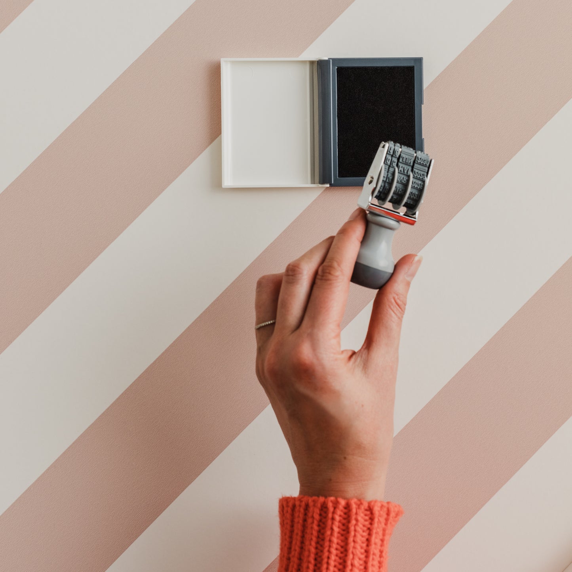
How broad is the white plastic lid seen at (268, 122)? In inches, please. 2.6 in
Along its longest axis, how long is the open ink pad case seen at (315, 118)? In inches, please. 5.5 in
